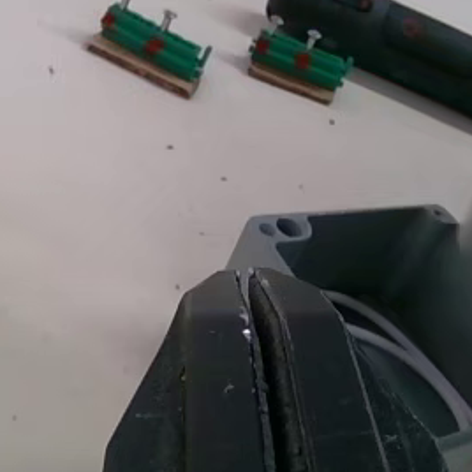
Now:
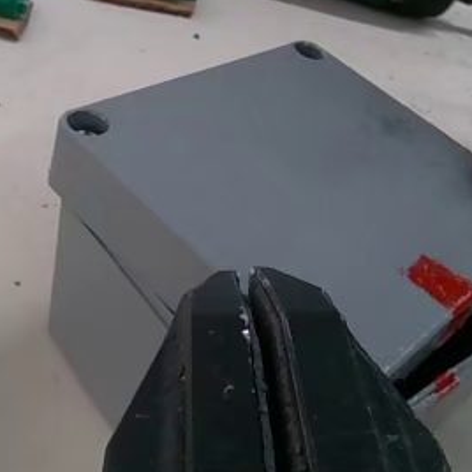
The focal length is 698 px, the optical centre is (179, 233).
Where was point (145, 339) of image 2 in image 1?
hidden
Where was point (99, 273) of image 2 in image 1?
hidden
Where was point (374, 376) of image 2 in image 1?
on the gripper
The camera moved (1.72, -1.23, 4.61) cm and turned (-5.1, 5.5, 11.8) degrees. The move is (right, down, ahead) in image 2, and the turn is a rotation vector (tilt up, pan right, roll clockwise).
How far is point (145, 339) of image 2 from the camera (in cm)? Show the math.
Same point in image 1: hidden, so can't triangulate
Depth by eye ≈ 12.1 cm
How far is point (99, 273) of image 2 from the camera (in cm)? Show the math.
Same point in image 1: hidden, so can't triangulate
Depth by eye ≈ 12.8 cm
